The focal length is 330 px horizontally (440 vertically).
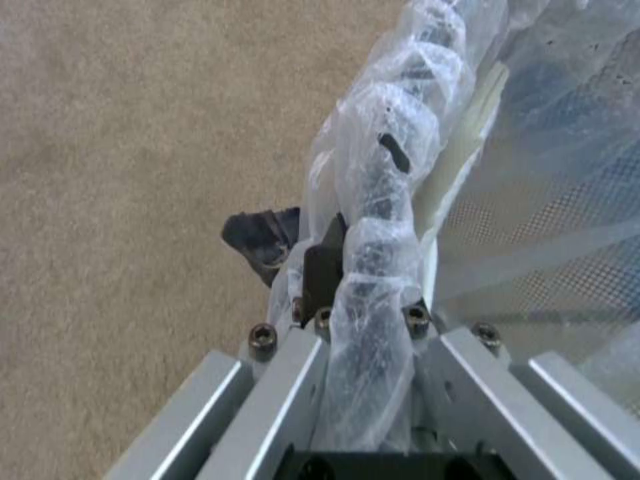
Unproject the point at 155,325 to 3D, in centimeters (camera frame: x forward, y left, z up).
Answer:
(35.3, 18.1, -6.6)

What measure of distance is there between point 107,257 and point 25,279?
0.075 meters

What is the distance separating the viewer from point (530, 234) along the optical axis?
0.711ft

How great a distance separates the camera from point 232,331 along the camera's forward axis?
37.2 cm

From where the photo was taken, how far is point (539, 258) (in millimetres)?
215

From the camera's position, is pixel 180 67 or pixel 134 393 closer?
pixel 134 393

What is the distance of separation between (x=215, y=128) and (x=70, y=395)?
0.936ft

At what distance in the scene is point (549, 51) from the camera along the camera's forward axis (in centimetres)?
17.3

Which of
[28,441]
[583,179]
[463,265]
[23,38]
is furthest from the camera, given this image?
[23,38]

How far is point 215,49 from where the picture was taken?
492 mm

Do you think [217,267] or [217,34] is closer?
[217,267]

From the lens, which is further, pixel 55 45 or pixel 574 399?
pixel 55 45

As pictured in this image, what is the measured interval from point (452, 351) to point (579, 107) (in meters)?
0.173

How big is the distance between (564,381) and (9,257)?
46.3cm

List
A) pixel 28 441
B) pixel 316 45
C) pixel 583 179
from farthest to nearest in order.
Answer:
pixel 316 45 → pixel 28 441 → pixel 583 179

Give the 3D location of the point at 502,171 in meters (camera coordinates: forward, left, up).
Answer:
(0.215, -0.120, 0.037)

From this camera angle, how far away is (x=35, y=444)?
29.6 cm

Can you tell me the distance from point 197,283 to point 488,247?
0.994ft

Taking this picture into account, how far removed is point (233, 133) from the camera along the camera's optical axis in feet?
1.493

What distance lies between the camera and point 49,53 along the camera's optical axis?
0.420 meters

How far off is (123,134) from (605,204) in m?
0.482

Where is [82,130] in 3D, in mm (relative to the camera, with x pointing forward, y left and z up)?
(398, 297, 106)

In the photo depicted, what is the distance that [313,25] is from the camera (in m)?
0.564
